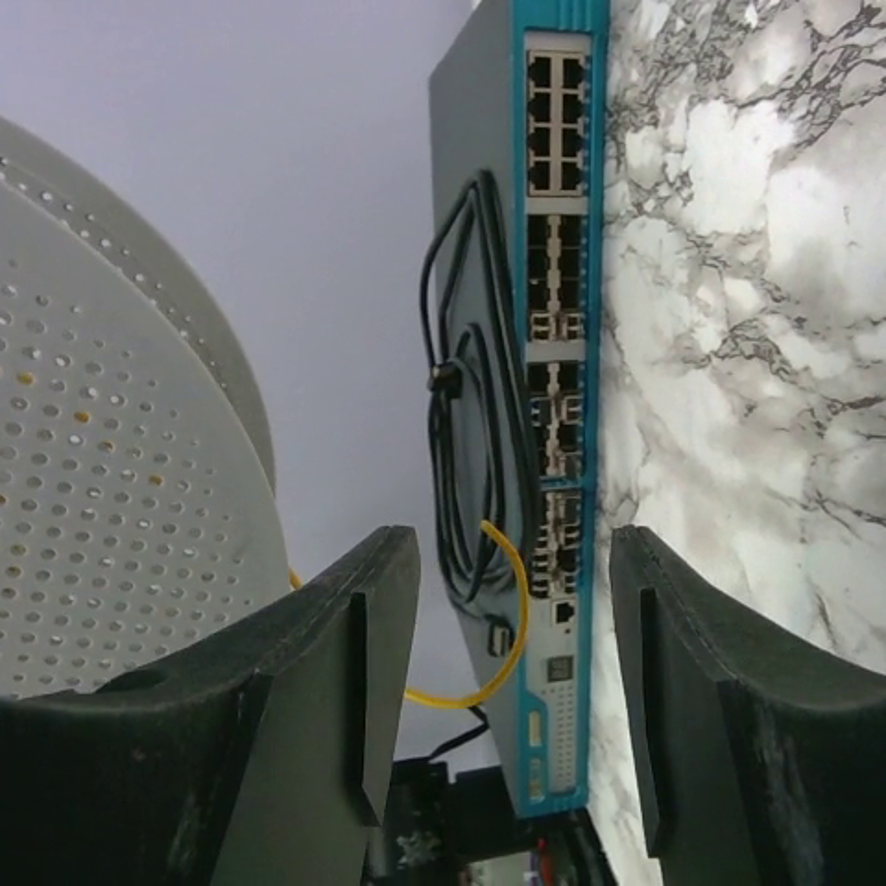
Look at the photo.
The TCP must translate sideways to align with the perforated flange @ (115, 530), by 0.073m left.
